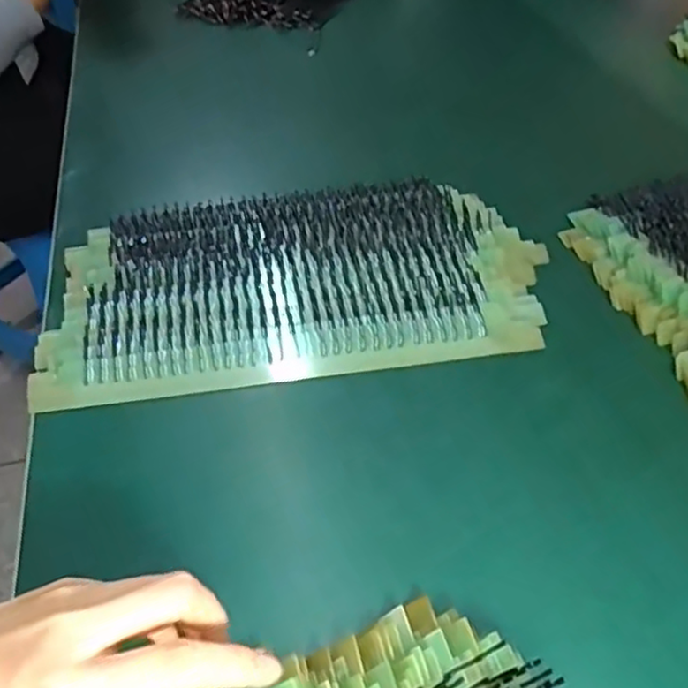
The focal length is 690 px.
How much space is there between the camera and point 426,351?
0.439m

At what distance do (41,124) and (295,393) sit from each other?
849 mm

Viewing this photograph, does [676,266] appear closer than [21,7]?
Yes

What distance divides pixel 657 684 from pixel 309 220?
1.117 ft

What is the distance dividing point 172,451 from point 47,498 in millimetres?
72

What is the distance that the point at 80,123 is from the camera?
0.845m

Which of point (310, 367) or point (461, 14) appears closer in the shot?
point (310, 367)

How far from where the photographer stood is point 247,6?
835 mm

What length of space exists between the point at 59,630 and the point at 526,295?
34.6 centimetres

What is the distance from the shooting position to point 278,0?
83.5 cm

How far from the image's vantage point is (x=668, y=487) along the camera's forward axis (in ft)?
1.246

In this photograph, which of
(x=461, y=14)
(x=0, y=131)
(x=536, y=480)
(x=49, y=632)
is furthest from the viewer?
(x=0, y=131)

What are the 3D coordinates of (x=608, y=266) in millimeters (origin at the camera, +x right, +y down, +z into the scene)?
(180, -54, 485)

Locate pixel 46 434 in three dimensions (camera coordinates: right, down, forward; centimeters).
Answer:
(-17.5, 5.3, 39.8)

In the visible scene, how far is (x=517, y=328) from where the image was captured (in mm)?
449

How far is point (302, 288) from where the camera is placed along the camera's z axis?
461 millimetres

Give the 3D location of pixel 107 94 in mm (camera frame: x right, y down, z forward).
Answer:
(-299, -316, 834)

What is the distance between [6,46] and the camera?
871mm

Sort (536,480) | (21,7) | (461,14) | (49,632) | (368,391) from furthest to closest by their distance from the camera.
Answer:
(461,14)
(21,7)
(368,391)
(536,480)
(49,632)

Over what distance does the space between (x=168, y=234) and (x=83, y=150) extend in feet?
1.454

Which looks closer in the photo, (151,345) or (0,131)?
(151,345)

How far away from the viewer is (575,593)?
34.0cm

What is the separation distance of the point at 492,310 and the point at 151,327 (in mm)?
220
